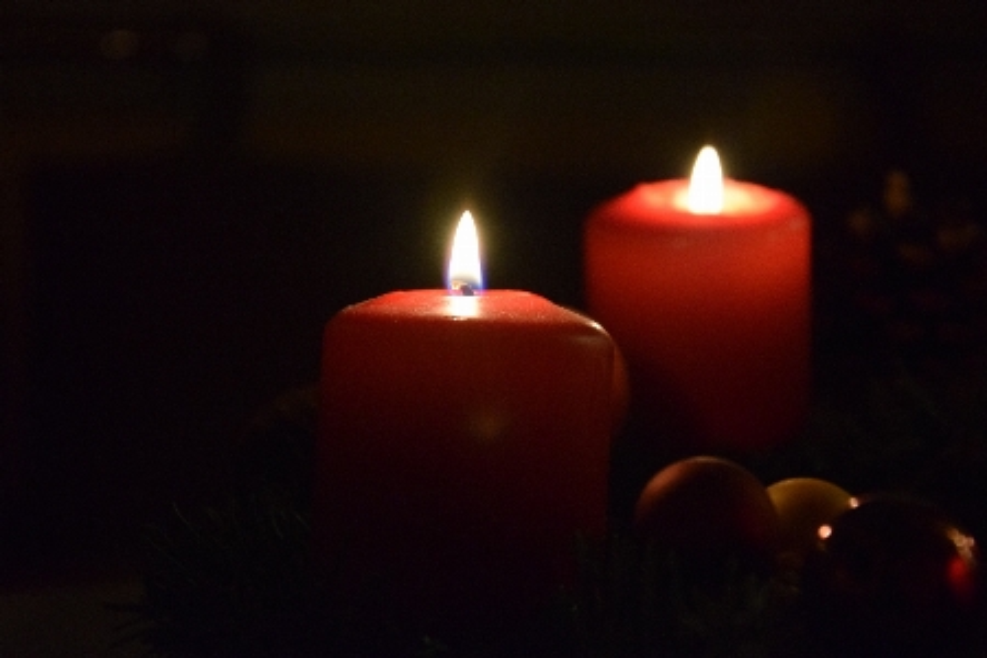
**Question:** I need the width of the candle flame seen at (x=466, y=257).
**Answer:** 0.007 m.

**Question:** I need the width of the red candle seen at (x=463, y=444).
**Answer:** 0.062 m.

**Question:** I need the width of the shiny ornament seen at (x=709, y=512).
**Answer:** 0.031 m.

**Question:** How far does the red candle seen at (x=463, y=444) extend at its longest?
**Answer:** 0.086 m.

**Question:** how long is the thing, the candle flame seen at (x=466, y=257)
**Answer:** 0.019 m.

